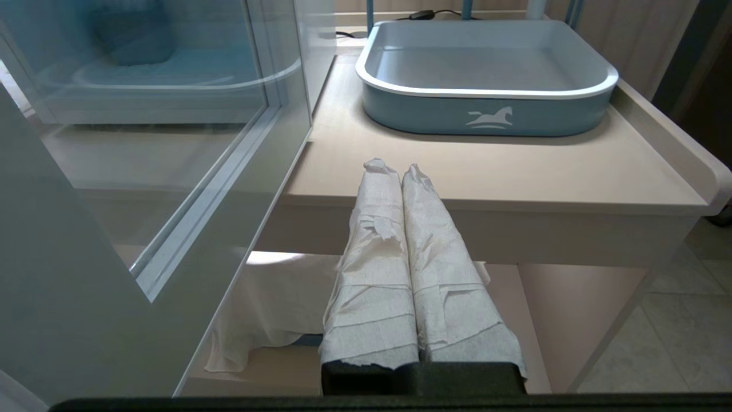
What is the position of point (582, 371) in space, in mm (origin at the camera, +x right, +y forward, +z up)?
(362, 613, -274)

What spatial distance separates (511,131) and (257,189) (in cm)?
32.9

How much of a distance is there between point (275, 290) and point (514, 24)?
2.230ft

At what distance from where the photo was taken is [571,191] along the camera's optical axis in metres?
0.391

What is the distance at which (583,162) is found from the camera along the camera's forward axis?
0.430 m

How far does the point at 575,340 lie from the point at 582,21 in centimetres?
73.9

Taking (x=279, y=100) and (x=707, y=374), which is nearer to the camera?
(x=279, y=100)

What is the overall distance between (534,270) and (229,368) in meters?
0.696

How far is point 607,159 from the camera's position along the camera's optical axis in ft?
1.418

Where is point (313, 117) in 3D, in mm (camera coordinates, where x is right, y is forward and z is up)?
(-76, 530, 129)

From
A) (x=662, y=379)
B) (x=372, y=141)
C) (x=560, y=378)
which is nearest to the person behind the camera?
(x=372, y=141)

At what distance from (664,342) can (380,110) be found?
1373mm

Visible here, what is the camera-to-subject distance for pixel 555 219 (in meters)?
0.397

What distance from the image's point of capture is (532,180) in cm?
40.7

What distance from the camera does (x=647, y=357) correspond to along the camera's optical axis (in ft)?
3.964

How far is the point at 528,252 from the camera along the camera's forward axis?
0.437 meters

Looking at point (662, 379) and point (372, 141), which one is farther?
point (662, 379)

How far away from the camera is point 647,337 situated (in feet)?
4.115

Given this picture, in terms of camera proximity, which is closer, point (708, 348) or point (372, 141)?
point (372, 141)

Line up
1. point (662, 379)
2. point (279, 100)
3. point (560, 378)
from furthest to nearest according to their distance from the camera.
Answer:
point (662, 379)
point (560, 378)
point (279, 100)

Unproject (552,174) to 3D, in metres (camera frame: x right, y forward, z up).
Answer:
(0.210, 0.415, 0.038)

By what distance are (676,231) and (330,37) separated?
0.573 metres

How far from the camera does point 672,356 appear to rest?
121.2 centimetres
